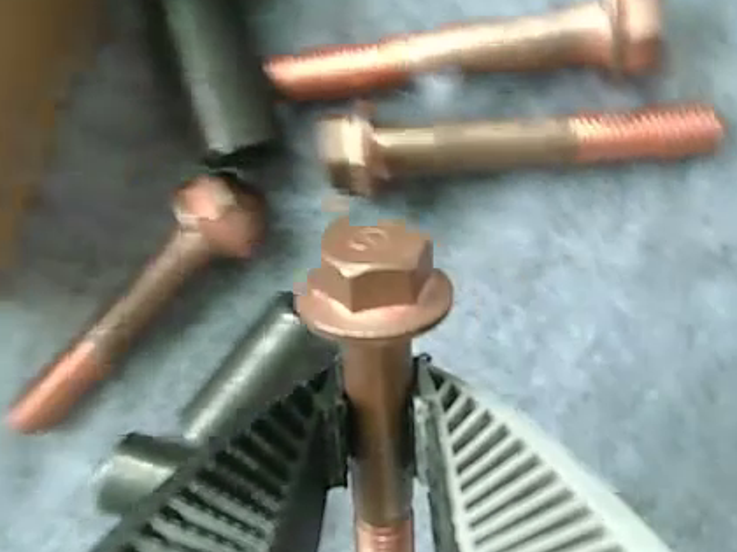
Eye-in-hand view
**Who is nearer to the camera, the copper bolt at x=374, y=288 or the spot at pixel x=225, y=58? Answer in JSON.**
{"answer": "copper bolt at x=374, y=288"}

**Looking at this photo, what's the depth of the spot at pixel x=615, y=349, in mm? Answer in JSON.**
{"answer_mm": 156}

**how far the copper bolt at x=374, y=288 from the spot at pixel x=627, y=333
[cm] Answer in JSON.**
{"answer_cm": 7.4}

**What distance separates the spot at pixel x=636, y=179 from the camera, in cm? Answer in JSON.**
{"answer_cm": 15.2}

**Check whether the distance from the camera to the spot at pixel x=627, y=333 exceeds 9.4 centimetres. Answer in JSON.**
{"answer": true}

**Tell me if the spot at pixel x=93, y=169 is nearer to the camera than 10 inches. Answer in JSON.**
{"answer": true}

